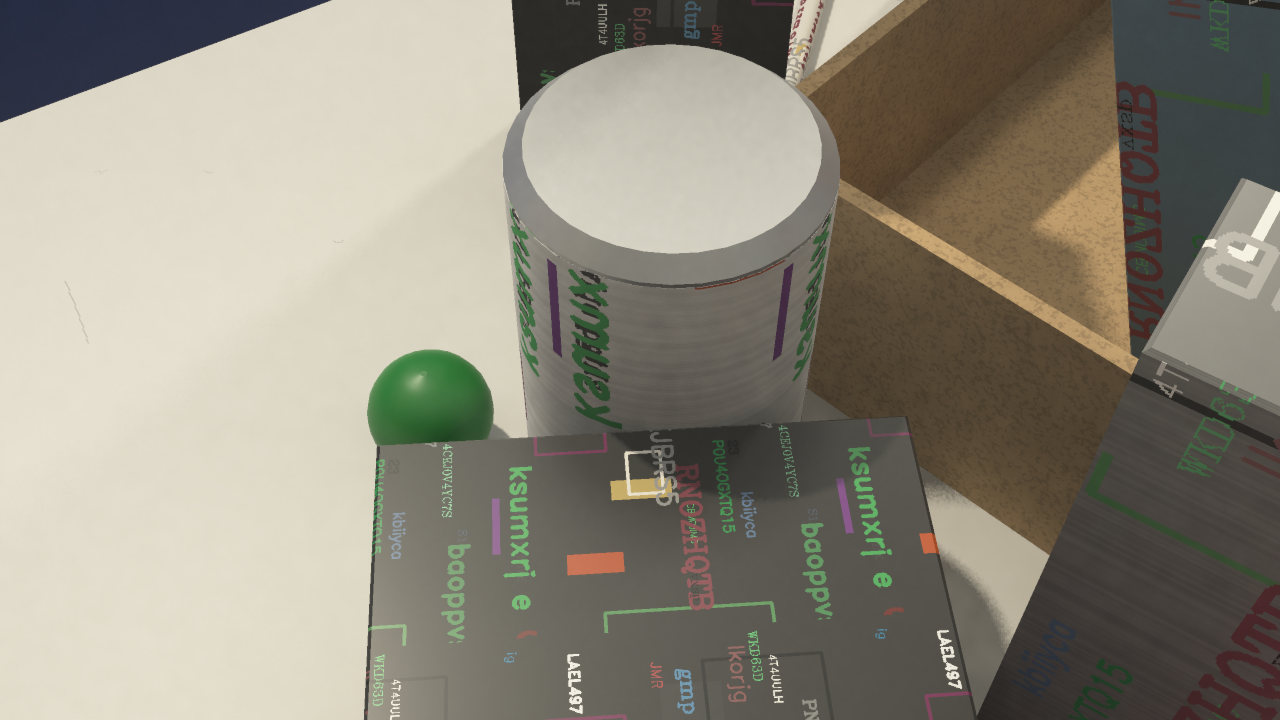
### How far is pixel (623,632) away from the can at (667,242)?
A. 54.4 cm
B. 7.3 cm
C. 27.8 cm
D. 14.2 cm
B.

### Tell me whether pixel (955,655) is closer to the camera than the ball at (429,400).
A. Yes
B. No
A.

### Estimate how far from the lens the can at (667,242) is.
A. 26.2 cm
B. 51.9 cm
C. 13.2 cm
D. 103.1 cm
A.

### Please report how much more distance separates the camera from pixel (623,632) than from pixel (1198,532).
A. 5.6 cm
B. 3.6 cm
A.

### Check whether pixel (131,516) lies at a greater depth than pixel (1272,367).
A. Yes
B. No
A.

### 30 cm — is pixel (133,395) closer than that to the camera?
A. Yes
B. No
B.

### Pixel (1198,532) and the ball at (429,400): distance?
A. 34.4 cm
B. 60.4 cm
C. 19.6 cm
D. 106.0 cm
C.

